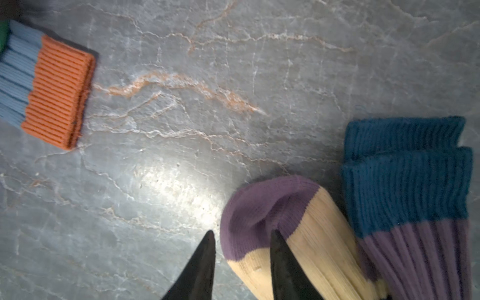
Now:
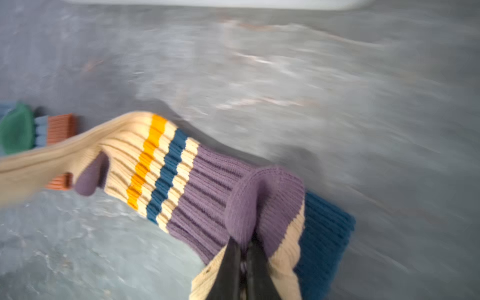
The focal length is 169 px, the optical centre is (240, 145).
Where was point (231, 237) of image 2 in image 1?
moved
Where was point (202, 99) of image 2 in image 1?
[254, 24]
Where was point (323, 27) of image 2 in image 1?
out of view
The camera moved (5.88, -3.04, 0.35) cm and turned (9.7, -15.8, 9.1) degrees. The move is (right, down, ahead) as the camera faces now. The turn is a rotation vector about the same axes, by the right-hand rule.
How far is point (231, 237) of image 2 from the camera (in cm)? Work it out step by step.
In image 1: it moved, so can't triangulate
Depth by eye ≈ 8.4 cm
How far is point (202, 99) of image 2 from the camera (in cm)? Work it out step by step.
In image 1: (254, 24)
Lens distortion: small, but non-square pixels can throw off triangulation
Depth by eye ≈ 11.9 cm
